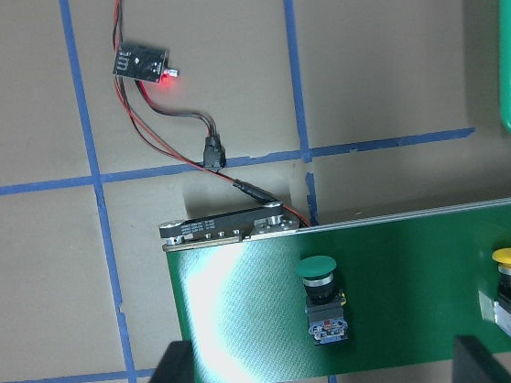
how much further does the gripper need to advance to be level with the green button The green button is 236 millimeters ahead.
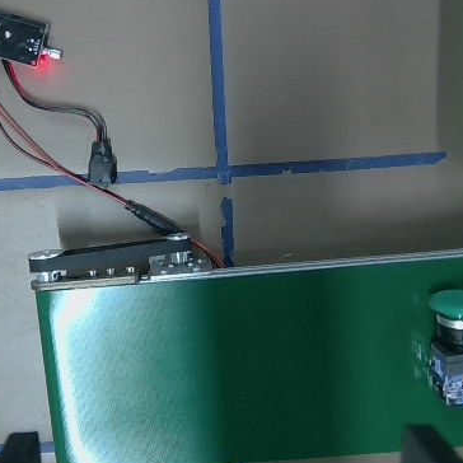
how much further does the gripper need to advance to be level with the green button at 453,303 The green button at 453,303 is 265 millimeters ahead.
